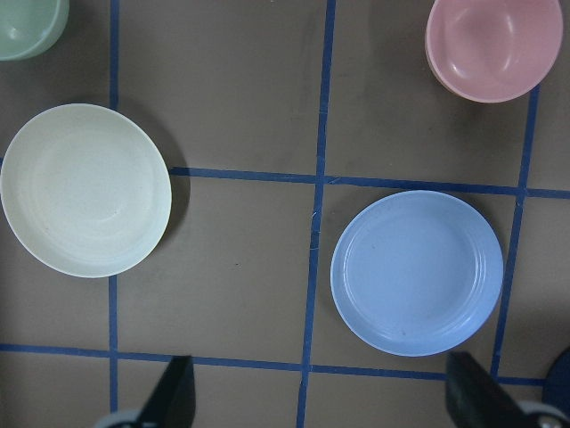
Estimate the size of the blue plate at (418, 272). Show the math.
Actual size ≈ 20.1 cm
Edges: (355, 334), (477, 212)
Size in pixels = sqrt((477 - 355)^2 + (334 - 212)^2) = 173 px
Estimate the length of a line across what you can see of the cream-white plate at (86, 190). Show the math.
Actual size ≈ 20.0 cm
Edges: (85, 103), (85, 277)
Size in pixels = 277 - 103 = 174 px
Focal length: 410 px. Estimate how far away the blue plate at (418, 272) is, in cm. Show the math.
Depth = focal length * actual size / size in pixels = 410 * 20.1 / 173 = 47.6 cm
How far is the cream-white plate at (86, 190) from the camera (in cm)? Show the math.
Depth = focal length * actual size / size in pixels = 410 * 20.0 / 174 = 47.1 cm
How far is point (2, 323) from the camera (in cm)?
52.3
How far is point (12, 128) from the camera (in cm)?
48.9
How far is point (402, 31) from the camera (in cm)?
46.2
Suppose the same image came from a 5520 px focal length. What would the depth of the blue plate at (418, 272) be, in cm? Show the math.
Depth = focal length * actual size / size in pixels = 5520 * 20.1 / 173 = 641.3 cm
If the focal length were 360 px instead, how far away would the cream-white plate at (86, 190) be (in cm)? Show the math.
Depth = focal length * actual size / size in pixels = 360 * 20.0 / 174 = 41.4 cm
